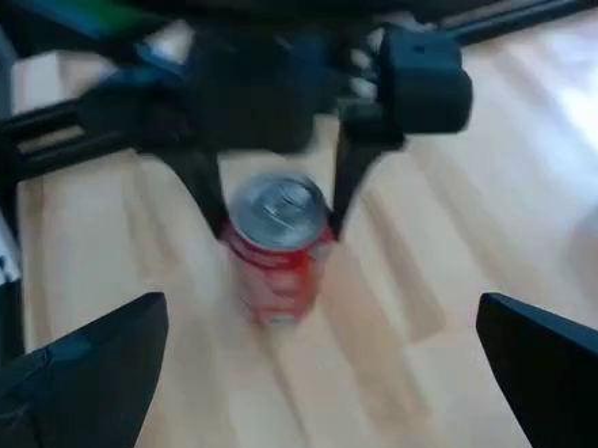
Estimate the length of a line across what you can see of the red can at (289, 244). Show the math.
Physical span ≈ 5.6 cm
Edge pixels: (237, 262), (331, 230)
Span in pixels = √((331 − 237)² + (262 − 230)²) = 99 px
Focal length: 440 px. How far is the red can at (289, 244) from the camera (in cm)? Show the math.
Depth = focal length × physical span ÷ span in pixels = 440 × 5.6 ÷ 99 = 24.9 cm
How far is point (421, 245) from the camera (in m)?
0.375
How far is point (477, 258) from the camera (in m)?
0.366
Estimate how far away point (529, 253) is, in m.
0.365
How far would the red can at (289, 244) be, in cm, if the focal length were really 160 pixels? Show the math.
Depth = focal length × physical span ÷ span in pixels = 160 × 5.6 ÷ 99 = 9.1 cm
